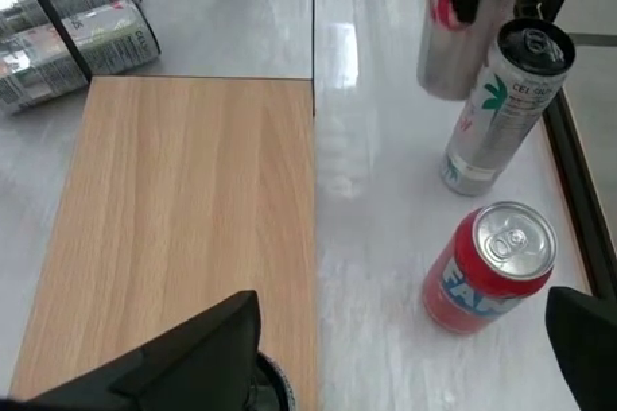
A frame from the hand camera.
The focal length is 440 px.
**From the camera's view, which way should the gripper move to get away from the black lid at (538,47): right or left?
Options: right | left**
left

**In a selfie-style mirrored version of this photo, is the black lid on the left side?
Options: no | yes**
yes

